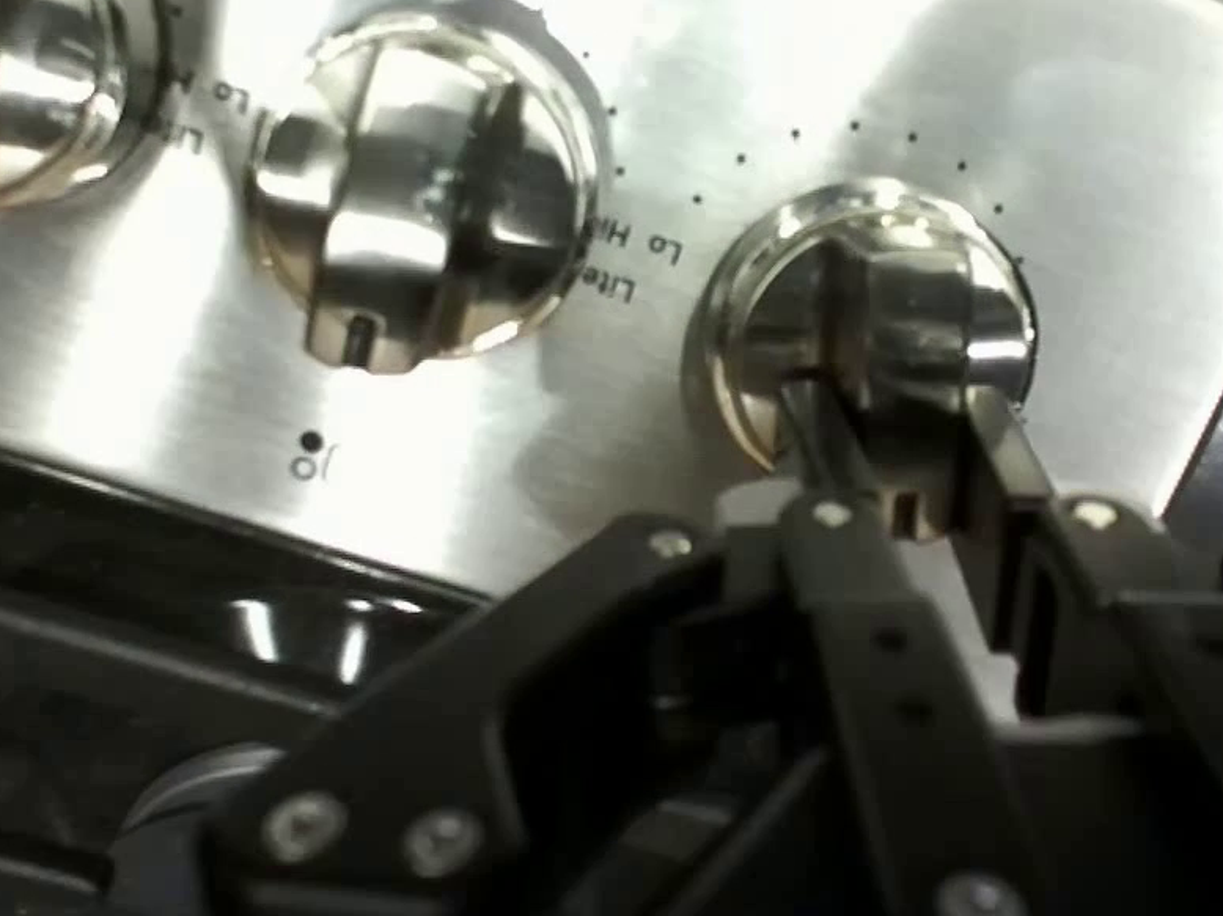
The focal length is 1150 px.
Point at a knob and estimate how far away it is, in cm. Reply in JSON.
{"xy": [423, 172], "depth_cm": 15.2}
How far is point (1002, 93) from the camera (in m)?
0.185
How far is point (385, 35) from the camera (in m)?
0.160
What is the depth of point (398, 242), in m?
0.154
